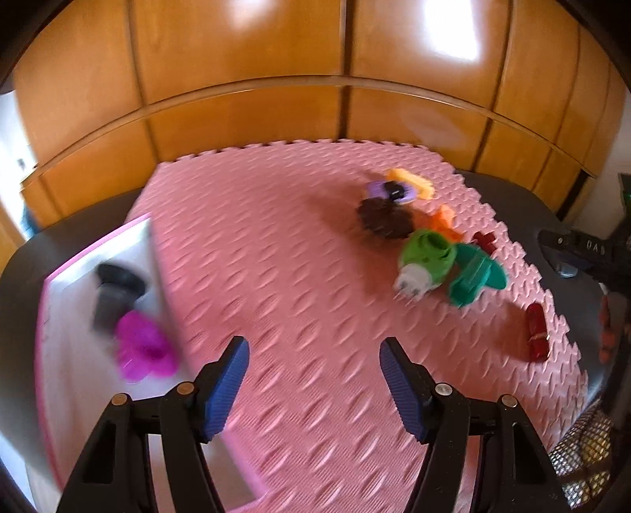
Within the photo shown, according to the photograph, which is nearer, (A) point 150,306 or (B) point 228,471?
(B) point 228,471

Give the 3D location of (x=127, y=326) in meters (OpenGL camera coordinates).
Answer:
(-0.132, -0.036, -0.131)

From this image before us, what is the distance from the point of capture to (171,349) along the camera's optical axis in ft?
0.51

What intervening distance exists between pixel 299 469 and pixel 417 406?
113 millimetres

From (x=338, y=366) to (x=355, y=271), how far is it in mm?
95

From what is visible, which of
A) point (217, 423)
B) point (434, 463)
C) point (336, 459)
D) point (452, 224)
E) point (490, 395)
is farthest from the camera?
point (452, 224)

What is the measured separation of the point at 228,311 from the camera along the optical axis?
0.20m

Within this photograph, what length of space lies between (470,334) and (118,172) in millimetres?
665

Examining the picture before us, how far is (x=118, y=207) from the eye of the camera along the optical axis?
34.9 centimetres

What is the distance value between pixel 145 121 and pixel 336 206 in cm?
40.7

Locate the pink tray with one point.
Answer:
(51,343)

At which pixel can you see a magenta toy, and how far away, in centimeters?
(144, 347), 13.3 centimeters

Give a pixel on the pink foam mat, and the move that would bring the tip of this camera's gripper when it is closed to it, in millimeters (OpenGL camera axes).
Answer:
(276, 257), offset (-37, 53, -108)

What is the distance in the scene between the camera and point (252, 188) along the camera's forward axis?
31.0cm

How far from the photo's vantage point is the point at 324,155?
0.38 m

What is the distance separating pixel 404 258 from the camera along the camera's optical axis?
21.1 cm

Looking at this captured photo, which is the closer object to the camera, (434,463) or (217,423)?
(434,463)

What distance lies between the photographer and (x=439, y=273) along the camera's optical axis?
0.642 ft

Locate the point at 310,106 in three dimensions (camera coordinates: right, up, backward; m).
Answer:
(-0.007, 0.312, -0.370)

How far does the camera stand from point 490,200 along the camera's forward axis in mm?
373
